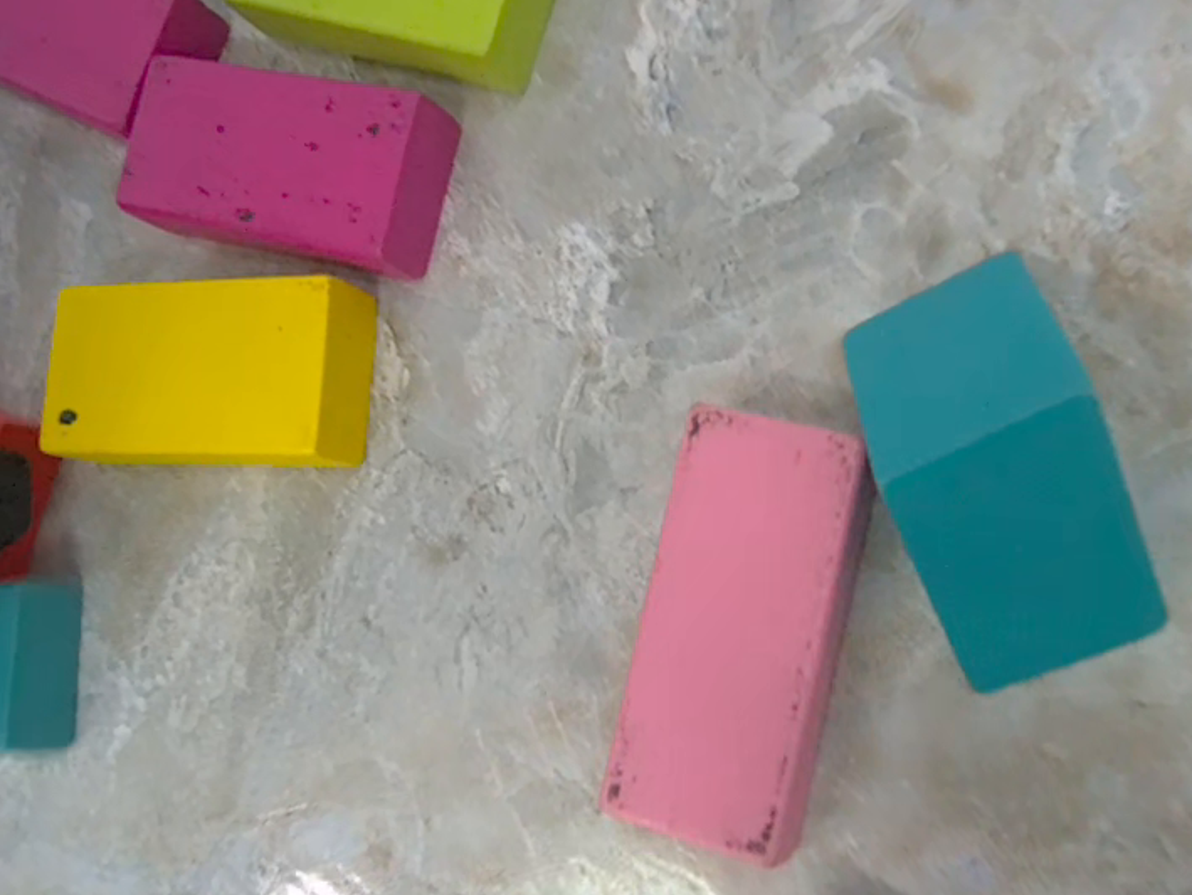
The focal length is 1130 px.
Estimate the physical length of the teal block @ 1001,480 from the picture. ~2.2 in
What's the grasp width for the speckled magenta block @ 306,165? ~1.2 in
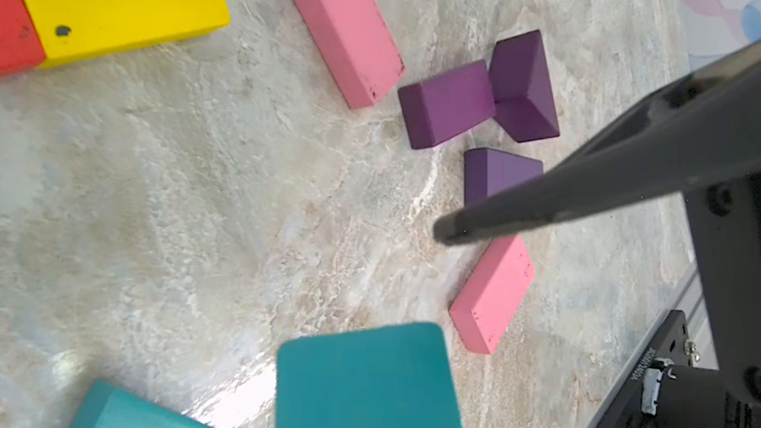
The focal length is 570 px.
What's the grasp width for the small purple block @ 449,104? ~1.1 in
